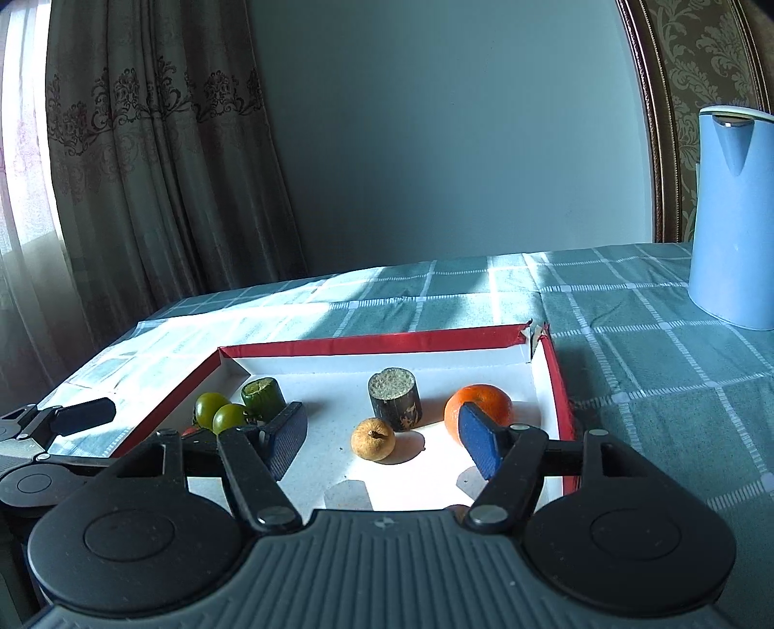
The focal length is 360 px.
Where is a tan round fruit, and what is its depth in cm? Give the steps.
Position in the image: (373, 439)
Edge pixels: (354, 429), (392, 452)
Size in pixels = √((392 - 354)² + (452 - 429)²) = 44 px
Real size ≈ 2.8 cm
Distance from the camera = focal length × real size / size in pixels = 360 × 2.8 / 44 = 22.9 cm
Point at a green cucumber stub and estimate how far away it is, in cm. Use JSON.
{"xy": [262, 395], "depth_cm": 26.8}
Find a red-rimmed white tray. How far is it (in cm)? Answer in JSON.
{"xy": [368, 344], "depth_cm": 32.0}
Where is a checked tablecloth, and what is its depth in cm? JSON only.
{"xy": [653, 349], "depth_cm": 25.7}
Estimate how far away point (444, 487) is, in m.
0.198
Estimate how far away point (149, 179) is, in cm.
78.5
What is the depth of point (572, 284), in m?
0.406
